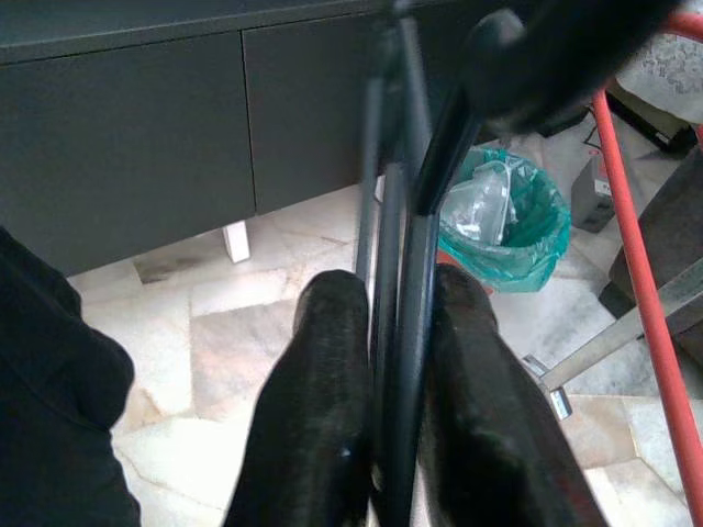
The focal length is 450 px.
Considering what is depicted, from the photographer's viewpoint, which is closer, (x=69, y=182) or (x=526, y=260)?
(x=69, y=182)

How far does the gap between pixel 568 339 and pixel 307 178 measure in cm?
67.0

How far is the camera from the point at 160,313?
903mm

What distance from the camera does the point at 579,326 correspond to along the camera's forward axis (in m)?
1.011

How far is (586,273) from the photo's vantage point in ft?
3.635

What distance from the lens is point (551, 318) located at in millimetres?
1013

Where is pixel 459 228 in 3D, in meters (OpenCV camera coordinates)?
(0.194, -0.068, 0.863)

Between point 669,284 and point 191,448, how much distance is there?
29.00 inches

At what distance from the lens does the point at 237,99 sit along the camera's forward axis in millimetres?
590

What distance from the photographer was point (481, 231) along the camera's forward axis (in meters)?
0.850

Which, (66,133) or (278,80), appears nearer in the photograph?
(66,133)

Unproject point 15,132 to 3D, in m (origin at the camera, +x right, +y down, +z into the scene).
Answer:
(-0.371, -0.143, 0.479)

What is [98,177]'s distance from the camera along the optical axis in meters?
0.568

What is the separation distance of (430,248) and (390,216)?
0.65 inches

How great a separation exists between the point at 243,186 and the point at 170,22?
10.49 inches

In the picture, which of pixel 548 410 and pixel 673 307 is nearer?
pixel 548 410

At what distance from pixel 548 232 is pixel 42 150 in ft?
2.541

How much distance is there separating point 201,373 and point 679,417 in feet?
2.636

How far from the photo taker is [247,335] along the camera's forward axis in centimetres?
89.8

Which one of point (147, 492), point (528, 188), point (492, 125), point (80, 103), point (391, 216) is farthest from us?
point (528, 188)

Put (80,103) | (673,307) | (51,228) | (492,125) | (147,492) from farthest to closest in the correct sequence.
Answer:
1. (147,492)
2. (51,228)
3. (80,103)
4. (673,307)
5. (492,125)

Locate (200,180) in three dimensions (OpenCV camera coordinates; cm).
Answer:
(-23.4, -12.4, 65.8)

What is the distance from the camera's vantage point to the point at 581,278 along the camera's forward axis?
1.097 meters
